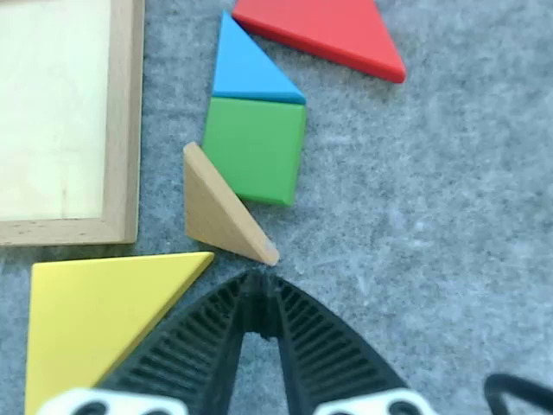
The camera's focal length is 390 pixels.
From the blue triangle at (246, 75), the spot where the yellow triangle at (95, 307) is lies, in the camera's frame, 2.0 in left, 3.2 in down and 0.2 in back.
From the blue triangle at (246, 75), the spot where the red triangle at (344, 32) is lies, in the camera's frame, 1.4 in right, 0.6 in up and 0.1 in back.
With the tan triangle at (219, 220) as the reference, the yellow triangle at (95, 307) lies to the left in the picture.
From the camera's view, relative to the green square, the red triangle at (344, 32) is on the right.
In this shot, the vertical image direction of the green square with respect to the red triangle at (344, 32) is down.
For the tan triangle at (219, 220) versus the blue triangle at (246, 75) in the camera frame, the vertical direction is down.
